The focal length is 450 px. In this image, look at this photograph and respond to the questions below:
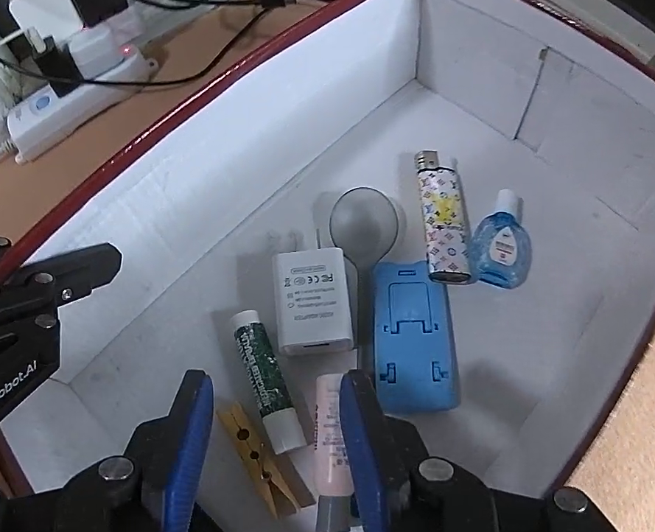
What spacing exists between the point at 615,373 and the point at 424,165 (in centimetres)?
16.8

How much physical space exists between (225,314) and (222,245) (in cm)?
4.2

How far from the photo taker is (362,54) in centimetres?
23.5

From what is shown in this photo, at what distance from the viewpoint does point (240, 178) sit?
23.3cm

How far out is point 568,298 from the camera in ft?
0.748

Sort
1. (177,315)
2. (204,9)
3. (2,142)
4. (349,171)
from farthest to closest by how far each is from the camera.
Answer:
(204,9), (2,142), (349,171), (177,315)

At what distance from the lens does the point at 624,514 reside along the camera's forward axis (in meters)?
0.175

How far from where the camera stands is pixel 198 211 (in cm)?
22.4

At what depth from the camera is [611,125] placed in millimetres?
210

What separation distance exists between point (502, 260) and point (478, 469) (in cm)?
10.4

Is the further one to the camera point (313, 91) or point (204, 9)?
point (204, 9)

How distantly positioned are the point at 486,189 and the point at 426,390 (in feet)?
0.419

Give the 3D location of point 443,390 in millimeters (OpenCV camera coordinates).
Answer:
(56, 58, 204)

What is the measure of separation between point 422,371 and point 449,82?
191 millimetres

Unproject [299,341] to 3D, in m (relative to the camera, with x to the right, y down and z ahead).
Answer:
(-0.012, 0.034, 0.204)

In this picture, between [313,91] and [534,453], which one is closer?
[534,453]

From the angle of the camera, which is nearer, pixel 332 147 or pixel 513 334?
pixel 513 334

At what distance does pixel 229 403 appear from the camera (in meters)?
0.215

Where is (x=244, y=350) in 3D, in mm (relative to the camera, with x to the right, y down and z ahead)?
(-39, 40, 212)

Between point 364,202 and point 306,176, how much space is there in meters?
0.047

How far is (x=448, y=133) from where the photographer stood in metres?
0.281

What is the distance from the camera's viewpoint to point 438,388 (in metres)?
0.205

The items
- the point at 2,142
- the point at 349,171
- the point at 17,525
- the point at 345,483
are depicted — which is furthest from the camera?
the point at 2,142
